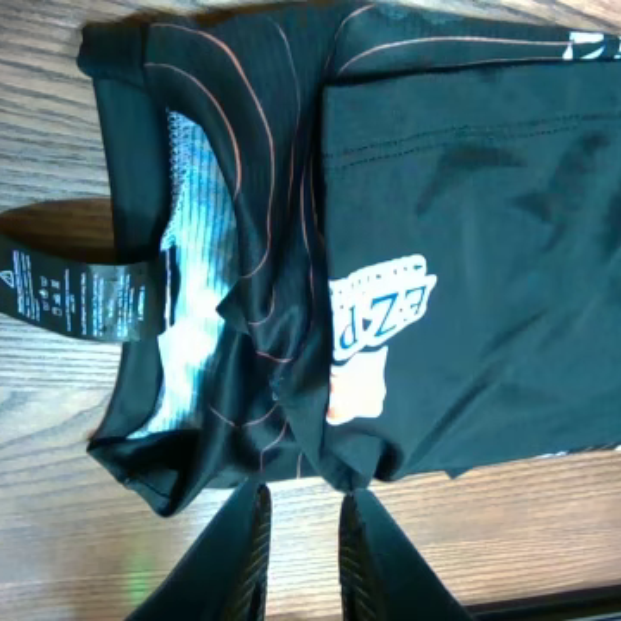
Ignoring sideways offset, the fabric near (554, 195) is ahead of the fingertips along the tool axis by 109 mm.
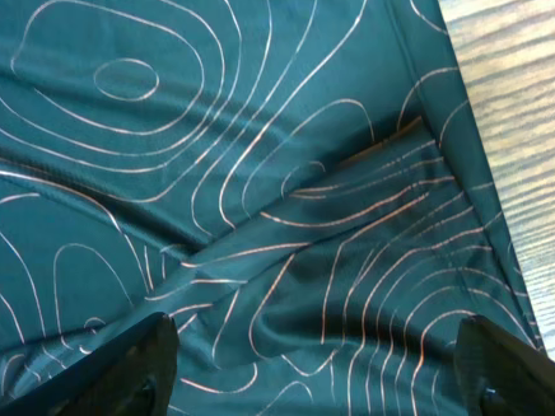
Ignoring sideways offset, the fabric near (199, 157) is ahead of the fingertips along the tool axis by 116 mm.
